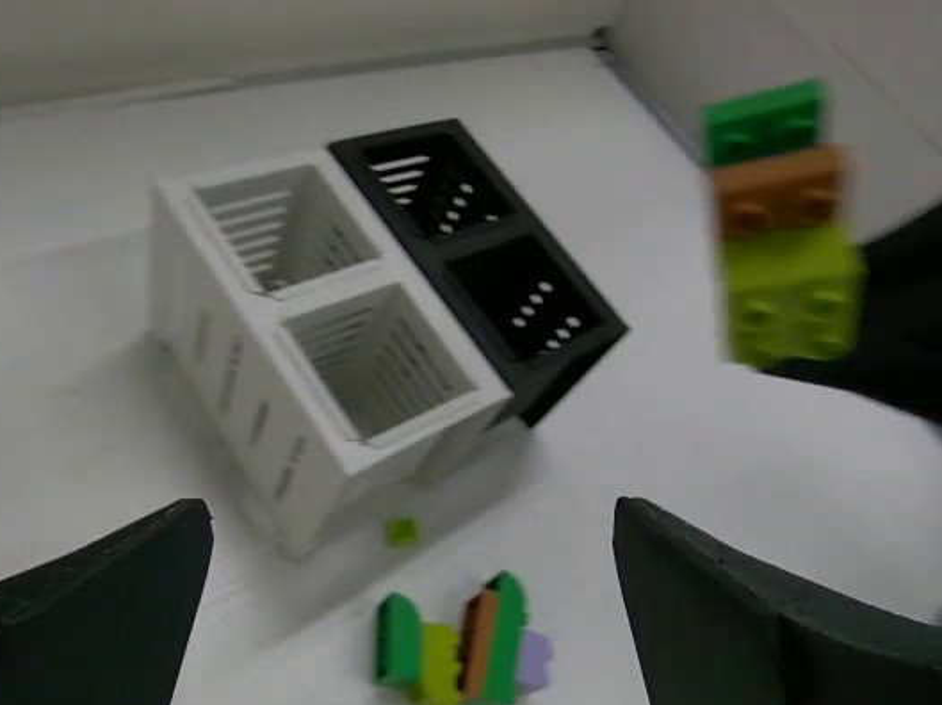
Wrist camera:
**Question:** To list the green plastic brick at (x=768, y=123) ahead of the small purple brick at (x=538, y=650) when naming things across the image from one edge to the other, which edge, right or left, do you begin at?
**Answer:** Right.

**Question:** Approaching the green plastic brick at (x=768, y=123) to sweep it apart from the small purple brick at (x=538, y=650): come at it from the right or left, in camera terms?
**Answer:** Left.

